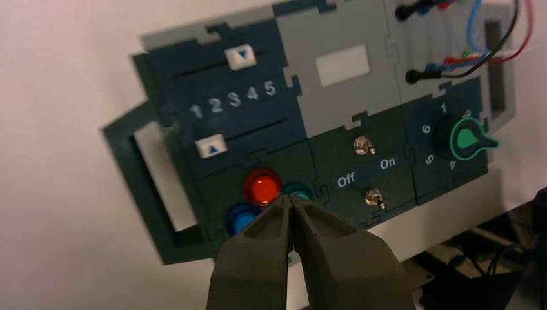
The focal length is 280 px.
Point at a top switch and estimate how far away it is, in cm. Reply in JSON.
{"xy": [240, 54], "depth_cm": 20.6}
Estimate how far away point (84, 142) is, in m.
0.213
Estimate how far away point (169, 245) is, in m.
0.226
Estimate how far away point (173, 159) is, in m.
0.213
